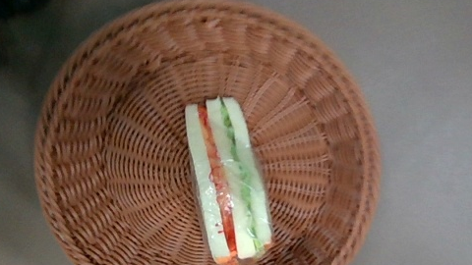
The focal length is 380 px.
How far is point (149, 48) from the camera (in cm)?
31.5
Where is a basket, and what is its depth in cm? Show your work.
Pixel: (99, 219)
Edges: (65, 66), (352, 259)
Span in the image = √((352 − 65)² + (259 − 66)²) = 346 px
True span ≈ 28.7 cm
Depth = focal length × true span ÷ span in the image = 380 × 28.7 ÷ 346 = 31.5 cm
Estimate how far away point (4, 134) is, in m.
0.362
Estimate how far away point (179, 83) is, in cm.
33.8
